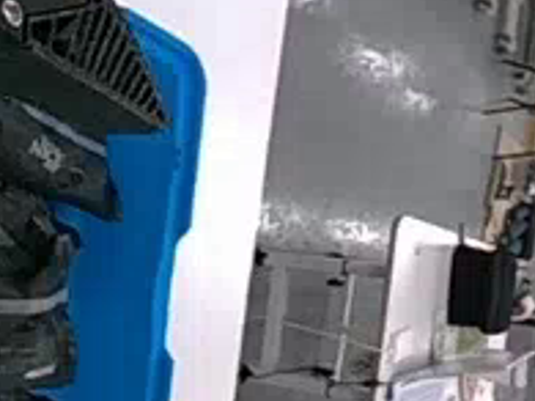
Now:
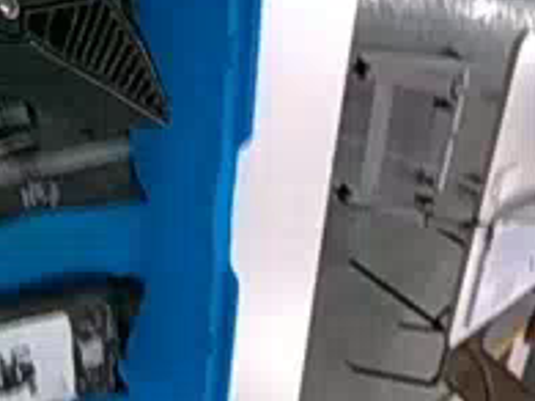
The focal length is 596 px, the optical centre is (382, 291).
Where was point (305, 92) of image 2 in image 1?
[225, 226]
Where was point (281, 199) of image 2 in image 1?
[202, 319]
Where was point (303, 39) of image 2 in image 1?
[223, 183]
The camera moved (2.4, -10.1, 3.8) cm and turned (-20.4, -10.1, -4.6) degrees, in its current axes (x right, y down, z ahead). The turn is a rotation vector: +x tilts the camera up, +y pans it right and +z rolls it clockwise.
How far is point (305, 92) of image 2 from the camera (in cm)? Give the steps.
In image 1: (225, 226)
Lens distortion: small
Corrected for the turn = (225, 226) rotated by (20.4, 10.1, 4.6) degrees = (338, -12)
Disparity in y = -12 - 92 = -104 px
Pixels from centre = -12 - 291 = -303 px
Depth = (focal length * move down - pixels from centre * move ahead) / disparity = (596 * (-10.1) - (-303) * 3.8) / (-104) = (-6019.6 - (-1151.4)) / (-104) = -4868.2 / (-104) = 46.8 cm
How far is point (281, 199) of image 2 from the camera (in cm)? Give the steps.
In image 1: (202, 319)
Lens distortion: small
Corrected for the turn = (202, 319) rotated by (20.4, 10.1, 4.6) degrees = (314, 93)
Disparity in y = 93 - 199 = -106 px
Pixels from centre = 93 - 291 = -198 px
Depth = (focal length * move down - pixels from centre * move ahead) / disparity = (596 * (-10.1) - (-198) * 3.8) / (-106) = (-6019.6 - (-752.4)) / (-106) = -5267.2 / (-106) = 49.7 cm
